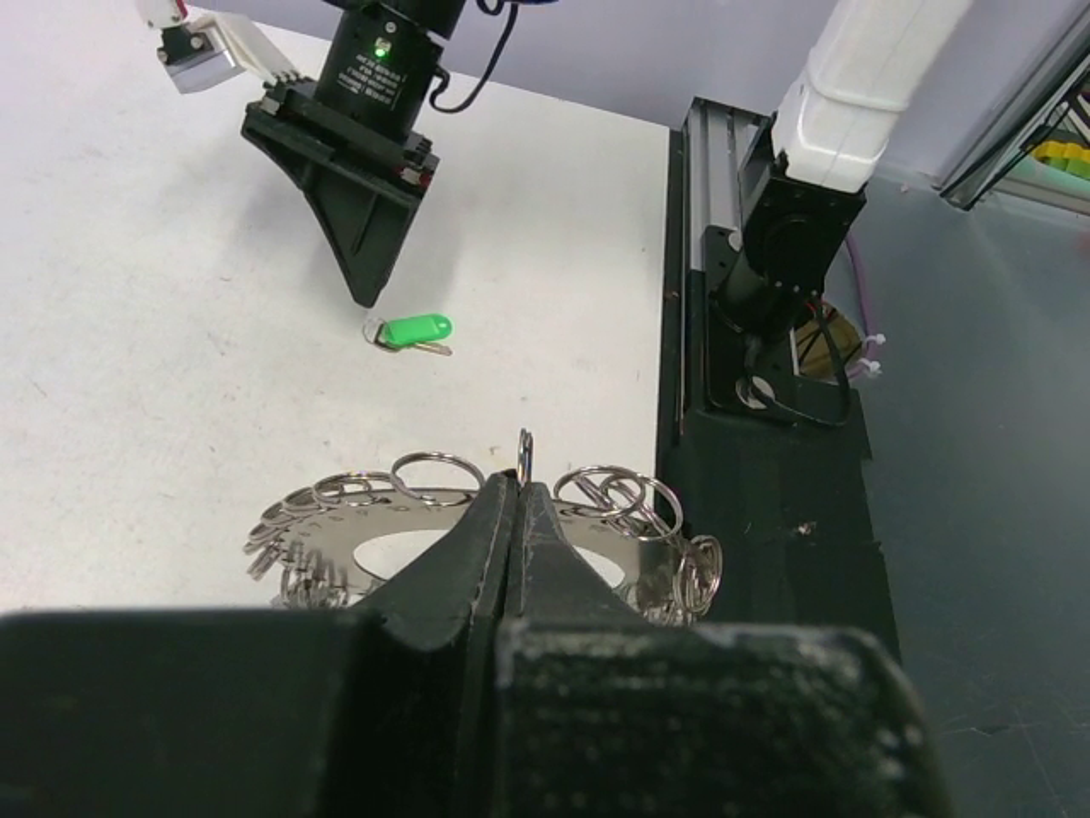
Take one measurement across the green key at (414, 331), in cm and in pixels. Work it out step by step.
Real span ≈ 5.1 cm
Endpoints: (380, 336), (452, 326)
Span in pixels = √((452 - 380)² + (336 - 326)²) = 73 px
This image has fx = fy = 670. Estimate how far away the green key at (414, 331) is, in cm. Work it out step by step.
Depth = focal length · real span / span in pixels = 670 · 5.1 / 73 = 46.8 cm
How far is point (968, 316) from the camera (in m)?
0.600
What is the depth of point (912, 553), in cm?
44.3
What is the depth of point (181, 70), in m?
0.358
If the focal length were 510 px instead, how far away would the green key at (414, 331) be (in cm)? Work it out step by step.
Depth = focal length · real span / span in pixels = 510 · 5.1 / 73 = 35.6 cm
